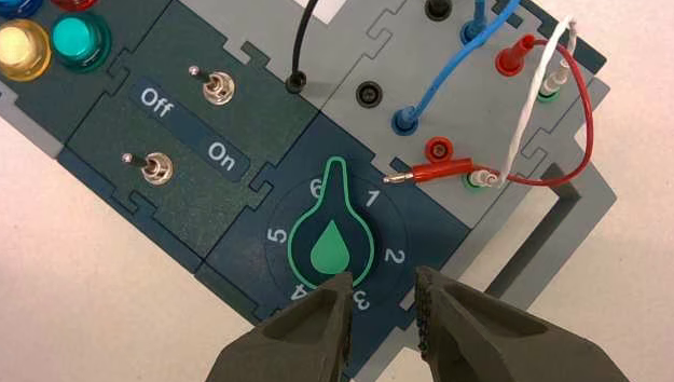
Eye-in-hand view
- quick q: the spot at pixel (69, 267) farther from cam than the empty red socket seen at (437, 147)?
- yes
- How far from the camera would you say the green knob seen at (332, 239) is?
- 8.5 in
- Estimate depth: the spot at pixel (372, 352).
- 9.2 in
